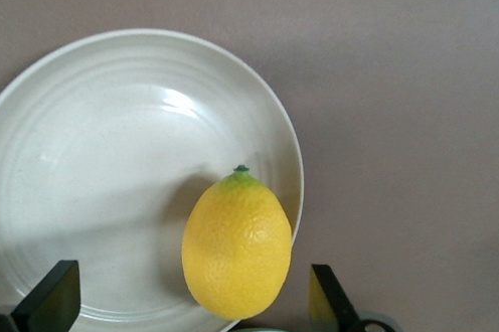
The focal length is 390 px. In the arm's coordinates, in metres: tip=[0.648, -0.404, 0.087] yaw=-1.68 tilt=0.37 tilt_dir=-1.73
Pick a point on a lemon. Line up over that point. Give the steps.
Lemon: pixel (236, 243)
Spot straight below the gripper: (153, 222)
Offset right in the image ~ 0.032 m
Offset up in the image ~ 0.001 m
Image right, in the arm's axes = (cos(yaw), sin(yaw)) = (cos(-1.68), sin(-1.68)) = (-0.109, -0.994)
Image up, in the arm's axes = (-sin(yaw), cos(yaw)) = (0.994, -0.109)
Move = offset right * image right + offset up * image up = 0.032 * (-0.109, -0.994) + 0.001 * (0.994, -0.109) = (-0.002, -0.032) m
New position = tip + move = (0.648, -0.404) + (-0.002, -0.032) = (0.646, -0.436) m
Distance to move = sqrt((-0.002)**2 + (-0.032)**2) = 0.032 m
Lined up before moving (within 0.02 m)? 0.032 >= 0.02, so no
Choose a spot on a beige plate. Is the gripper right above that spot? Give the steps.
Beige plate: pixel (85, 181)
Spot straight below the gripper: (153, 222)
Offset right in the image ~ -0.038 m
Offset up in the image ~ 0.030 m
Image right, in the arm's axes = (cos(yaw), sin(yaw)) = (cos(-1.68), sin(-1.68)) = (-0.109, -0.994)
Image up, in the arm's axes = (-sin(yaw), cos(yaw)) = (0.994, -0.109)
Move = offset right * image right + offset up * image up = -0.038 * (-0.109, -0.994) + 0.030 * (0.994, -0.109) = (0.034, 0.035) m
New position = tip + move = (0.648, -0.404) + (0.034, 0.035) = (0.682, -0.369) m
Distance to move = sqrt(0.034**2 + 0.035**2) = 0.049 m
Lined up (within 0.02 m)? 0.049 >= 0.02, so no
